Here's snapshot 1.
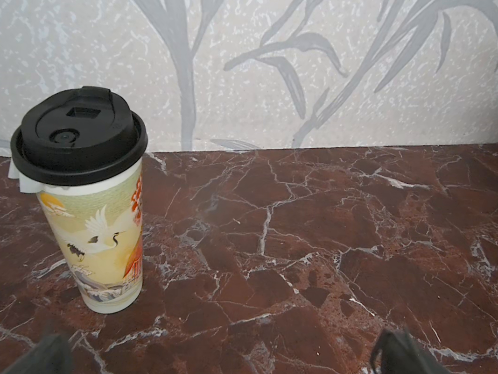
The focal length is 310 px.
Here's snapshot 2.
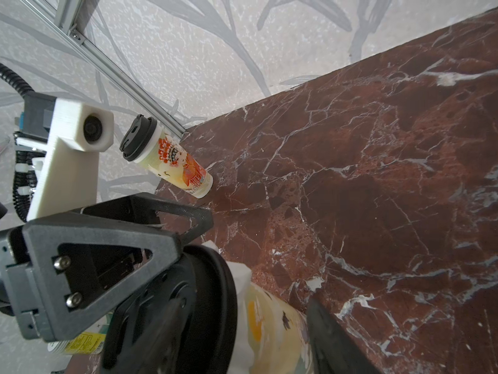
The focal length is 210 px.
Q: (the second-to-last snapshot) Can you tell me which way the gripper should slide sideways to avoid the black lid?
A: Right.
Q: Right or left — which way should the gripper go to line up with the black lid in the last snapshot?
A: Left.
